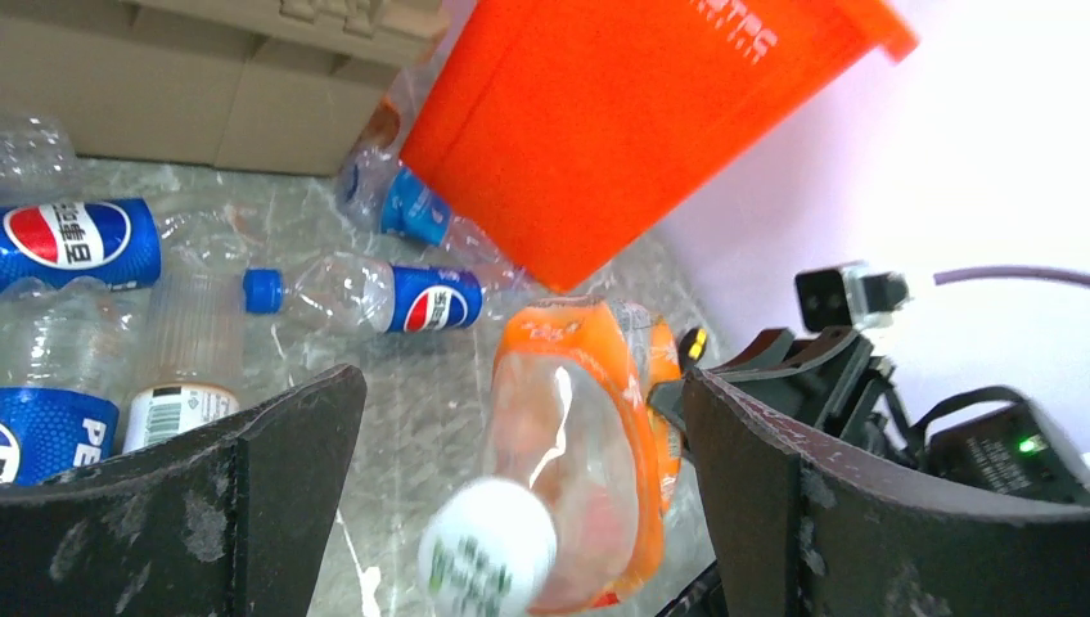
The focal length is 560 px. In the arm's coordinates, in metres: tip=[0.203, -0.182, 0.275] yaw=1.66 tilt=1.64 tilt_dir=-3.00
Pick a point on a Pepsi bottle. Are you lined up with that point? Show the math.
Pepsi bottle: at (350, 295)
Spot straight below the gripper: (250, 607)
Gap right in the picture ≈ -0.015 m (as if seen from straight overhead; perspective puts the point's pixel right of the landing spot)
Gap up in the picture ≈ 0.190 m
Picture right, in the arm's axes = (cos(yaw), sin(yaw)) = (cos(1.66), sin(1.66)) = (-0.089, 0.996)
Picture up, in the arm's axes = (-sin(yaw), cos(yaw)) = (-0.996, -0.089)
Move = gap right * picture right + gap up * picture up = -0.015 * (-0.089, 0.996) + 0.190 * (-0.996, -0.089) = (-0.188, -0.032) m
New position = tip + move = (0.203, -0.182) + (-0.188, -0.032) = (0.015, -0.214) m
Distance to move = sqrt((-0.188)^2 + (-0.032)^2) = 0.191 m
Lined up (within 0.02 m)? 0.191 >= 0.02, so no
